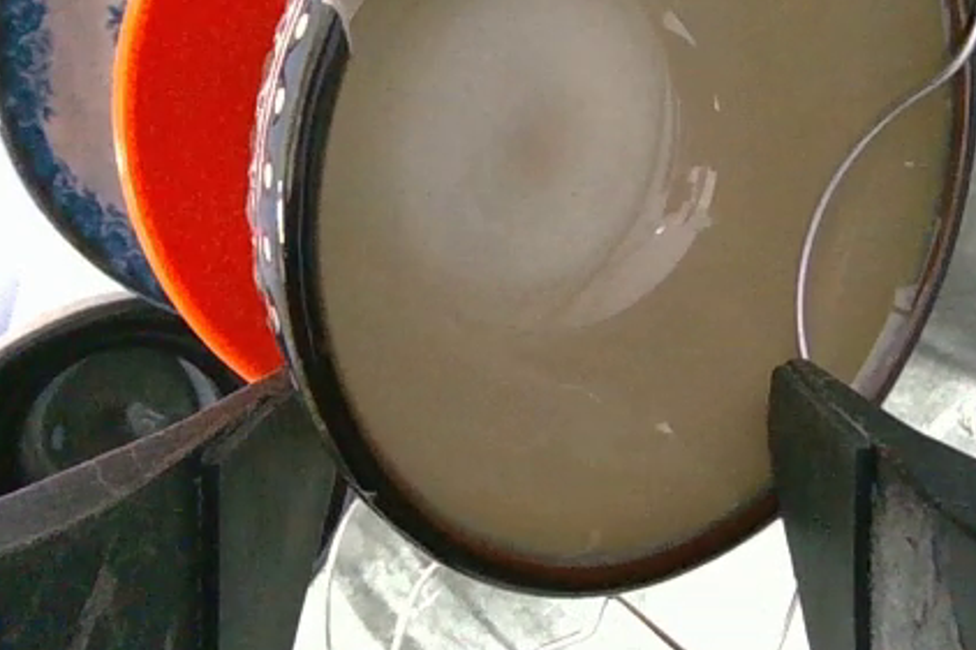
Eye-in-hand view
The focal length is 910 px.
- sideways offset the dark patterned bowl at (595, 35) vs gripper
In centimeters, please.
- right 0.4cm
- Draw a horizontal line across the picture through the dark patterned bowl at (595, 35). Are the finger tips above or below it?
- below
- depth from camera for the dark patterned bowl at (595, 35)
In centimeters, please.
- 13.4cm
